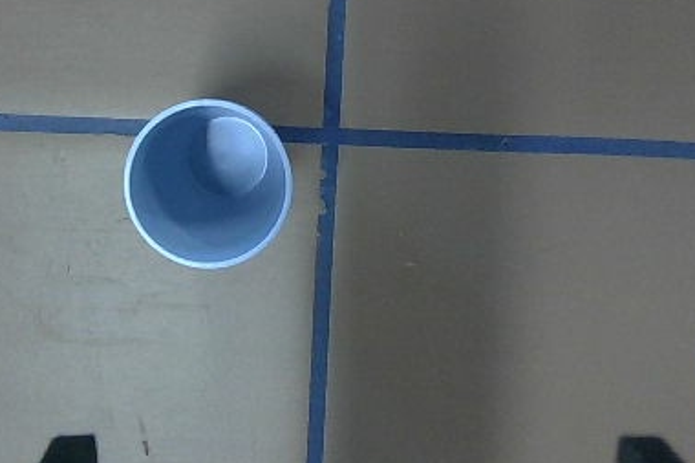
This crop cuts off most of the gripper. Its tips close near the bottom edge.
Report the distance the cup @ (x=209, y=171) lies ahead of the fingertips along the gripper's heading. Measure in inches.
~13.4 in

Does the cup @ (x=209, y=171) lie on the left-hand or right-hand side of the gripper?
Left

